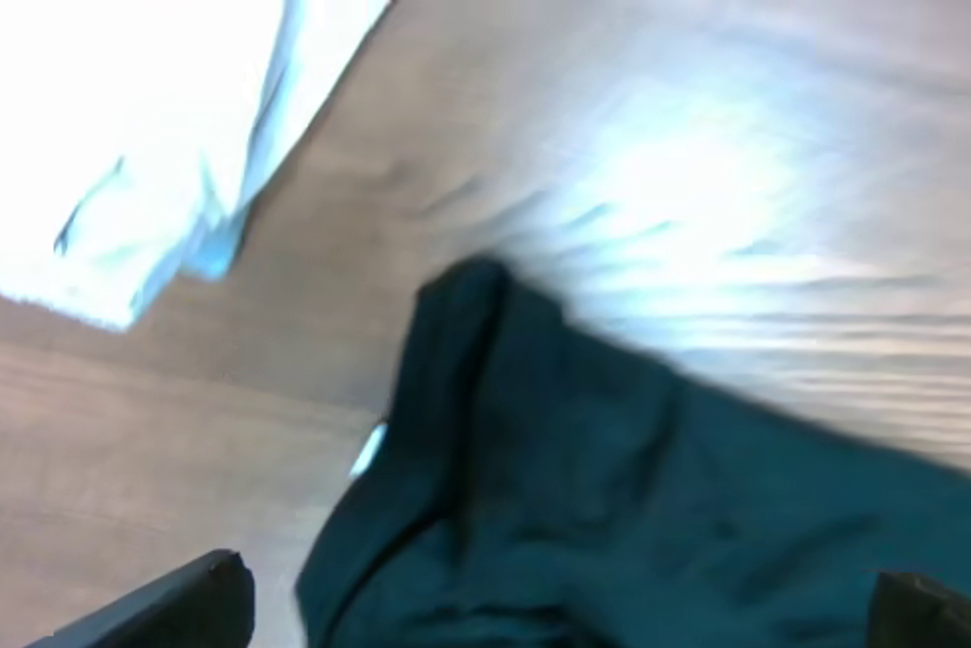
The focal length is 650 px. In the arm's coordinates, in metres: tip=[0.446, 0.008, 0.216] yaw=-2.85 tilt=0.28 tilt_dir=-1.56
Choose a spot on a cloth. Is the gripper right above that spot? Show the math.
Cloth: at (122, 116)
Going straight down, the gripper lands at: (525, 342)
Gap right in the picture: about -0.124 m
Gap up in the picture: about 0.085 m
Picture right, in the arm's axes = (cos(yaw), sin(yaw)) = (cos(-2.85), sin(-2.85)) = (-0.958, -0.287)
Picture up, in the arm's axes = (-sin(yaw), cos(yaw)) = (0.287, -0.958)
Move = gap right * picture right + gap up * picture up = -0.124 * (-0.958, -0.287) + 0.085 * (0.287, -0.958) = (0.143, -0.046) m
New position = tip + move = (0.446, 0.008) + (0.143, -0.046) = (0.589, -0.038) m
Distance to move = sqrt(0.143^2 + (-0.046)^2) = 0.150 m
Lined up (within 0.02 m)? 0.150 >= 0.02, so no
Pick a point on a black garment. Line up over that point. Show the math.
Black garment: at (608, 539)
Going straight down, the gripper lands at: (525, 342)
Gap right in the picture: about 0.043 m
Gap up in the picture: about -0.103 m
Picture right, in the arm's axes = (cos(yaw), sin(yaw)) = (cos(-2.85), sin(-2.85)) = (-0.958, -0.287)
Picture up, in the arm's axes = (-sin(yaw), cos(yaw)) = (0.287, -0.958)
Move = gap right * picture right + gap up * picture up = 0.043 * (-0.958, -0.287) + (-0.103) * (0.287, -0.958) = (-0.071, 0.086) m
New position = tip + move = (0.446, 0.008) + (-0.071, 0.086) = (0.375, 0.094) m
Distance to move = sqrt((-0.071)^2 + 0.086^2) = 0.112 m
Lined up already (within 0.02 m)? 0.112 >= 0.02, so no
